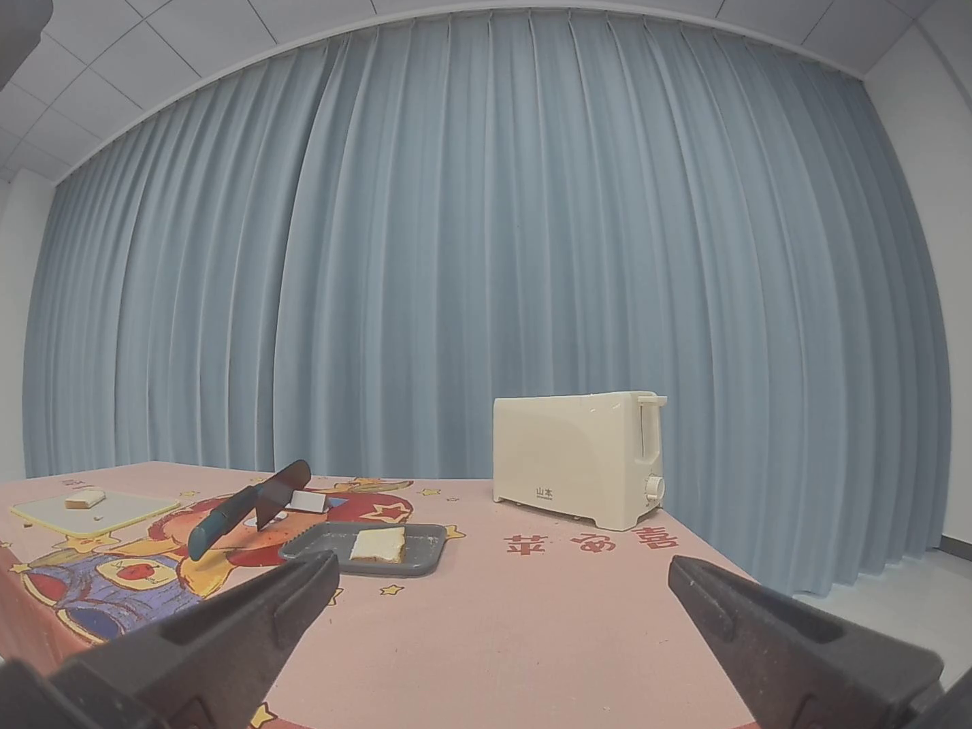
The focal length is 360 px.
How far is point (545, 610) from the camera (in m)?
0.23
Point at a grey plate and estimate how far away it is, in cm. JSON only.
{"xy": [427, 540], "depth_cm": 36.4}
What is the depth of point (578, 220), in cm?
122.2
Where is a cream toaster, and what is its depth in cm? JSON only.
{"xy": [576, 457], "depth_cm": 42.2}
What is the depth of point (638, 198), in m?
1.21
